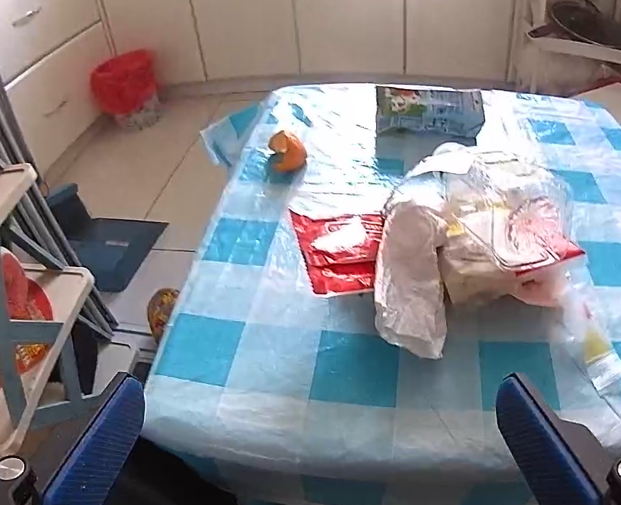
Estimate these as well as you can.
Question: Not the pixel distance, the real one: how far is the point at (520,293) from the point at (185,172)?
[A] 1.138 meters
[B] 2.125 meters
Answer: [A]

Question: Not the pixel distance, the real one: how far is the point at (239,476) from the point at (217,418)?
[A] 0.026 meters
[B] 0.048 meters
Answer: [B]

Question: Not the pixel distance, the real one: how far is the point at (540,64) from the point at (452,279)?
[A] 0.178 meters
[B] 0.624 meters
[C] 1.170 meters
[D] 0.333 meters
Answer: [C]

